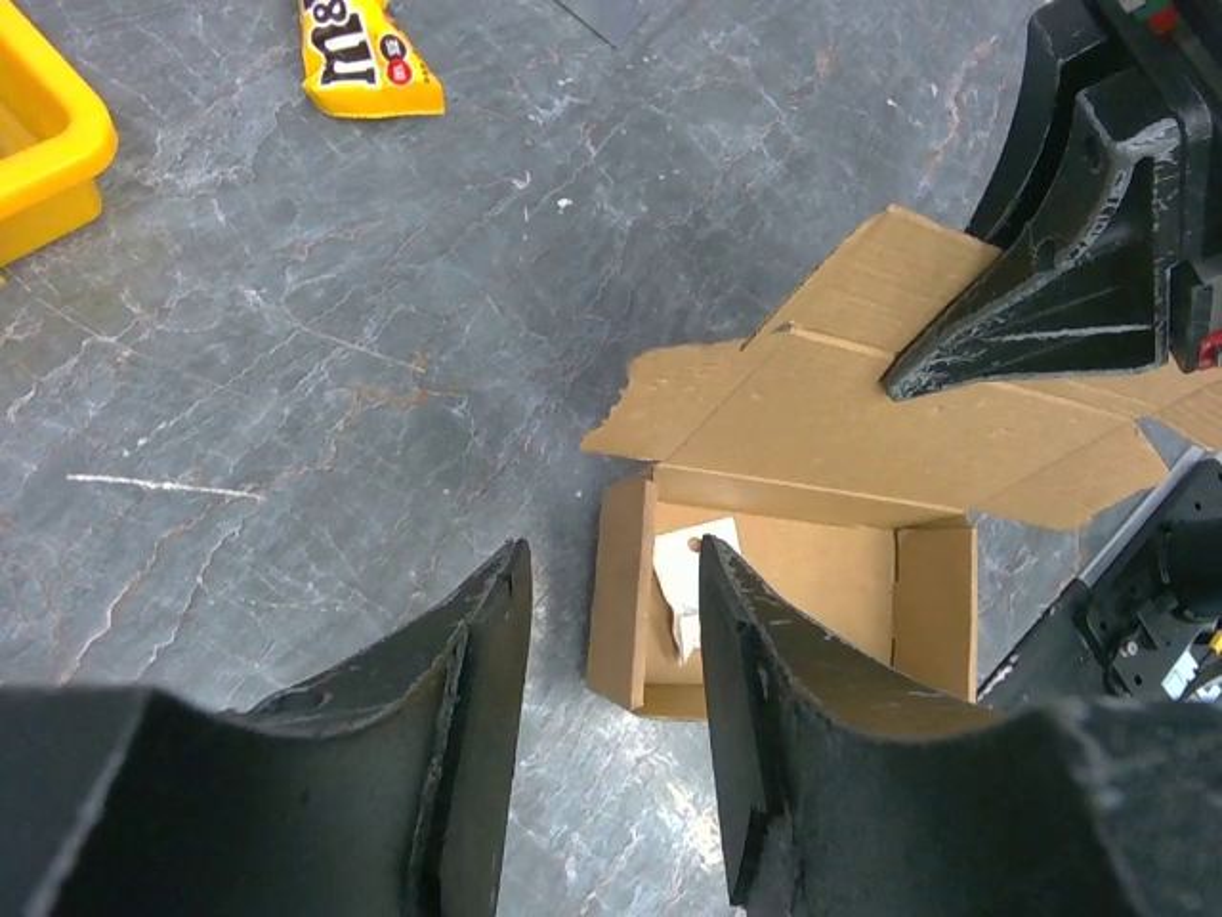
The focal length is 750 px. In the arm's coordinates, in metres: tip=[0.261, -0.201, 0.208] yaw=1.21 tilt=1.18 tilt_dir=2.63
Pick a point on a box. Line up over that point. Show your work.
Box: pixel (850, 488)
Spot straight below the gripper: (462, 624)
Offset right in the picture ≈ 0.160 m
Offset up in the picture ≈ 0.058 m
Picture right, in the arm's axes = (cos(yaw), sin(yaw)) = (cos(1.21), sin(1.21)) = (0.353, 0.936)
Picture up, in the arm's axes = (-sin(yaw), cos(yaw)) = (-0.936, 0.353)
Move = offset right × picture right + offset up × picture up = 0.160 × (0.353, 0.936) + 0.058 × (-0.936, 0.353) = (0.002, 0.170) m
Target = tip + move = (0.261, -0.201) + (0.002, 0.170) = (0.263, -0.031) m
Distance to move = √(0.002² + 0.170²) = 0.170 m
Lined up already (within 0.02 m)? 0.170 ≥ 0.02, so no
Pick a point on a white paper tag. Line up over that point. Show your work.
White paper tag: pixel (676, 549)
Spot straight below the gripper: (462, 624)
Offset right in the picture ≈ 0.098 m
Offset up in the picture ≈ 0.036 m
Picture right, in the arm's axes = (cos(yaw), sin(yaw)) = (cos(1.21), sin(1.21)) = (0.353, 0.936)
Picture up, in the arm's axes = (-sin(yaw), cos(yaw)) = (-0.936, 0.353)
Move = offset right × picture right + offset up × picture up = 0.098 × (0.353, 0.936) + 0.036 × (-0.936, 0.353) = (0.001, 0.104) m
Target = tip + move = (0.261, -0.201) + (0.001, 0.104) = (0.262, -0.097) m
Distance to move = √(0.001² + 0.104²) = 0.104 m
Lined up already (within 0.02 m)? 0.104 ≥ 0.02, so no
